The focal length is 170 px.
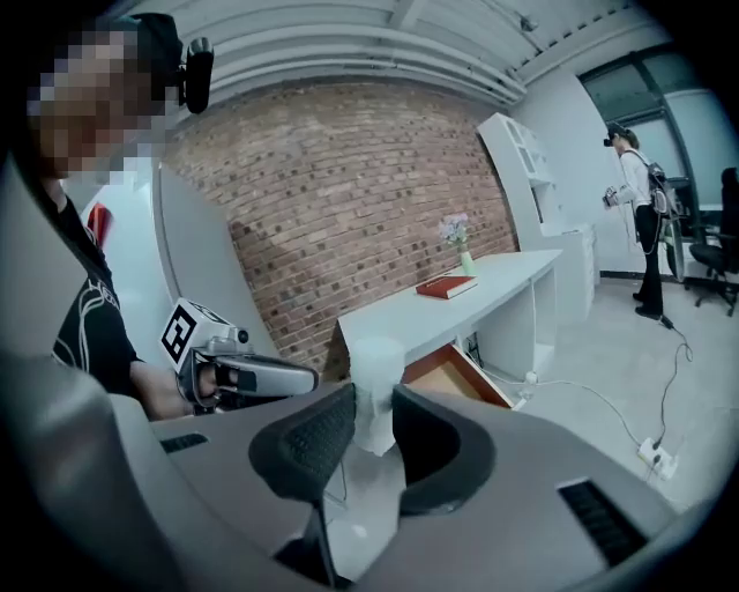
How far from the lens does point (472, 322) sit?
0.521 metres

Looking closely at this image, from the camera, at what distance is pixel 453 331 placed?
19.21 inches

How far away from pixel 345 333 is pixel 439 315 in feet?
1.287

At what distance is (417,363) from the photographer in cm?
59.7

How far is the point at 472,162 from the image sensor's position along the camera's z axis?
1271mm

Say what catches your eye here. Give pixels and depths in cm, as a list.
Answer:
- drawer [452,374]: 62.1 cm

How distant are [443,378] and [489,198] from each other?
5.563 ft

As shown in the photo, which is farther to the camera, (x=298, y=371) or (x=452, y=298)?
(x=452, y=298)

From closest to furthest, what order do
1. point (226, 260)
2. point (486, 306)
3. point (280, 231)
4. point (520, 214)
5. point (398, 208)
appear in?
1. point (486, 306)
2. point (226, 260)
3. point (280, 231)
4. point (398, 208)
5. point (520, 214)

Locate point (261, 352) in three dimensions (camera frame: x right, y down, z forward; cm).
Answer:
(-49.0, 24.4, 68.2)

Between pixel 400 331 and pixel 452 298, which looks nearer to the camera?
pixel 400 331

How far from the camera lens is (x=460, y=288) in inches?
27.38

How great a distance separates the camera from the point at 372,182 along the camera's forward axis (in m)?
1.035

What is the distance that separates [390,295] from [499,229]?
1336 millimetres

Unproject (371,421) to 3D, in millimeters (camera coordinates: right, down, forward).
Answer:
(0, 87, 107)

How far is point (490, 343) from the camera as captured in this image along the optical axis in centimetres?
112.6

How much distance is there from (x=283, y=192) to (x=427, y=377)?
1.233 meters

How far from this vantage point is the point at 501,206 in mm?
1419
